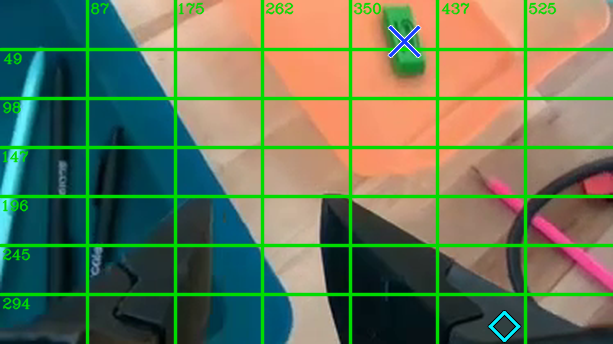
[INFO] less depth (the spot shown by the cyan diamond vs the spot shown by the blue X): spot shown by the cyan diamond
